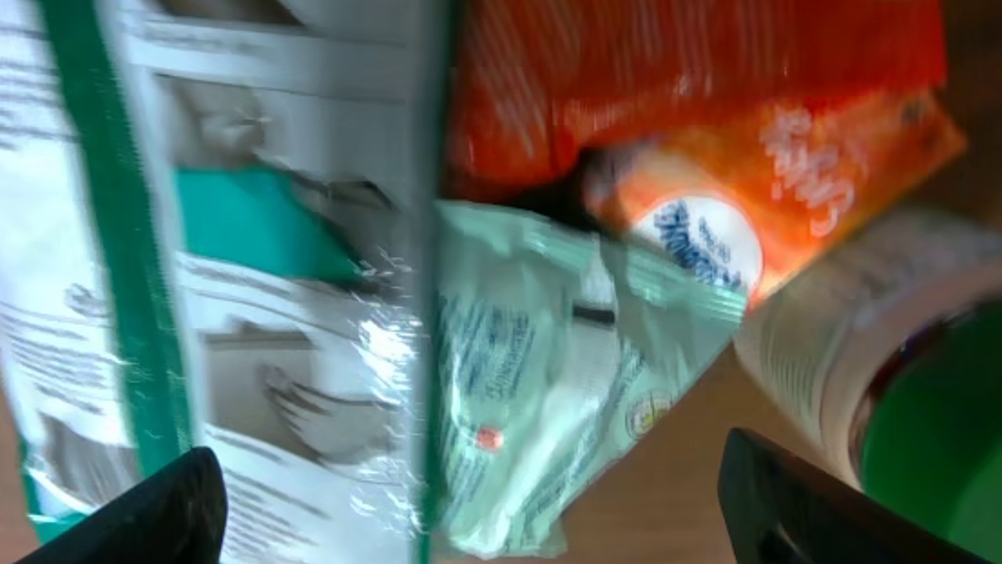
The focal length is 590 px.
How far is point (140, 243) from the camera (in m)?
0.133
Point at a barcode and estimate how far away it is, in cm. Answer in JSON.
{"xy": [91, 466], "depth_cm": 16.9}
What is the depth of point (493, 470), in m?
0.142
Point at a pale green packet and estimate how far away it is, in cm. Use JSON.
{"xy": [586, 330], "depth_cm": 13.1}
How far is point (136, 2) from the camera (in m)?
0.109
